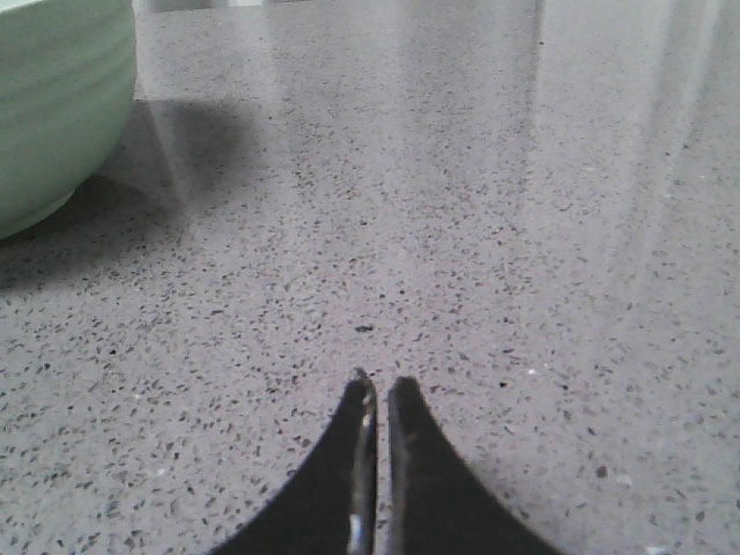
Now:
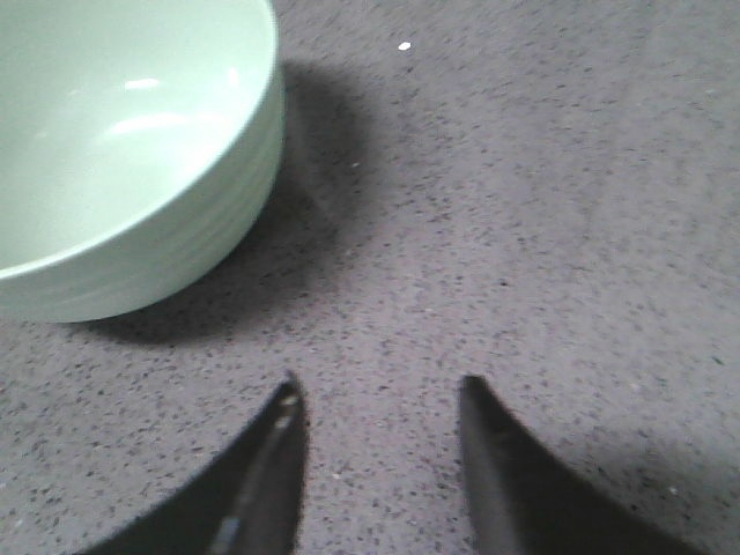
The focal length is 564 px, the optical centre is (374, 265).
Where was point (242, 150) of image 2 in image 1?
[56, 18]
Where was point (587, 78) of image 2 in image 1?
[450, 97]
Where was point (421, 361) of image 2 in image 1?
[266, 289]
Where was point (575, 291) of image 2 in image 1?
[438, 226]
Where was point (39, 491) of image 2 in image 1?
out of view
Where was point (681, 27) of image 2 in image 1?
[530, 68]
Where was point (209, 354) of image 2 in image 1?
[9, 302]
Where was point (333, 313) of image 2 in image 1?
[171, 259]
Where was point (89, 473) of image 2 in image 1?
out of view
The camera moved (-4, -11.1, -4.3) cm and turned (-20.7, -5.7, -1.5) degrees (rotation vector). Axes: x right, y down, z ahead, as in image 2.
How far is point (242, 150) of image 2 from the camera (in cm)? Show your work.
In image 1: (56, 18)
Lens distortion: small
Without the rotation = (56, 18) rotated by (20.7, 5.7, 1.5) degrees = (64, -270)
Disparity in y = -270 - 150 = -420 px
Pixels from centre = -270 - 265 = -535 px
Depth = (focal length * move down - pixels from centre * move ahead) / disparity = (564 * (-11.1) - (-535) * (-4.3)) / (-420) = (-6260.4 - 2300.5) / (-420) = -8560.9 / (-420) = 20.4 cm
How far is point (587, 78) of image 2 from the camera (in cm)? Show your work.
In image 1: (450, 97)
Lens distortion: small
Without the rotation = (450, 97) rotated by (20.7, 5.7, 1.5) degrees = (539, -168)
Disparity in y = -168 - 78 = -246 px
Pixels from centre = -168 - 265 = -433 px
Depth = (focal length * move down - pixels from centre * move ahead) / disparity = (564 * (-11.1) - (-433) * (-4.3)) / (-246) = (-6260.4 - 1861.9) / (-246) = -8122.3 / (-246) = 33.0 cm
